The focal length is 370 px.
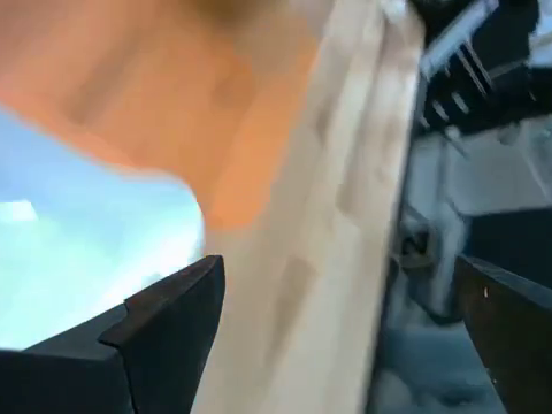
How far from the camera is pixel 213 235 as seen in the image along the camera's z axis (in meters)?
0.28

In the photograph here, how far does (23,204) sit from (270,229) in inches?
6.82

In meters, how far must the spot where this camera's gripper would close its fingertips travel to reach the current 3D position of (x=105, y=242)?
0.15

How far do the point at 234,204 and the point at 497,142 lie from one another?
11.721 ft

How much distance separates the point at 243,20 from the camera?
0.34 m

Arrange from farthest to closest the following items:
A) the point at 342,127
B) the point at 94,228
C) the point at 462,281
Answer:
the point at 342,127
the point at 94,228
the point at 462,281

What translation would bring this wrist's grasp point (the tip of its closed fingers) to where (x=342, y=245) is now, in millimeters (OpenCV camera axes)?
(48, 19, 268)

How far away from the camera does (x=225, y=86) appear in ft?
1.03

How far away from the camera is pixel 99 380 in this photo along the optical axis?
0.182 feet

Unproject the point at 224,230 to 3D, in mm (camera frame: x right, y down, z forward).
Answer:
(-38, 18, 289)

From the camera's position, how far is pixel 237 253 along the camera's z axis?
294 mm

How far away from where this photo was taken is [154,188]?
192mm

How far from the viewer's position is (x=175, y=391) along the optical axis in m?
0.08

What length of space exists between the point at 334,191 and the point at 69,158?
25.0 centimetres

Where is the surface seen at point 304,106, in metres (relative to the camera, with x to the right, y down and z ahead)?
(0.029, -0.101, 0.374)

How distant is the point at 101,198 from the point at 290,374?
0.20 m

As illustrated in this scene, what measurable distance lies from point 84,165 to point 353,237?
0.884 feet

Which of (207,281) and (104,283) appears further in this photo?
(104,283)

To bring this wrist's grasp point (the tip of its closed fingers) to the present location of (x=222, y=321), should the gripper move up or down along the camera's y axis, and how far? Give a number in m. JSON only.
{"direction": "down", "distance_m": 0.064}

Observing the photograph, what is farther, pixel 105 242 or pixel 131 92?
pixel 131 92

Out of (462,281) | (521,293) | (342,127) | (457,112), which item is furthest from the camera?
(457,112)

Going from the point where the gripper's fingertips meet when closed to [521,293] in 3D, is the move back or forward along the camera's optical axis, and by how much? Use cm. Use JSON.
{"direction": "back", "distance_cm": 3.4}

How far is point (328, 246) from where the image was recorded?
0.36 metres

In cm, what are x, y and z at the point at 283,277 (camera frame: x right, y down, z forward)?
(0.7, 6.0, 31.9)

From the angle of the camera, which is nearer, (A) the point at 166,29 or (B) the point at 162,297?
(B) the point at 162,297

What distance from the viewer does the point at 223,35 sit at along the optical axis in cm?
31.8

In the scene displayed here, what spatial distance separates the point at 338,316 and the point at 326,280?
3.9 cm
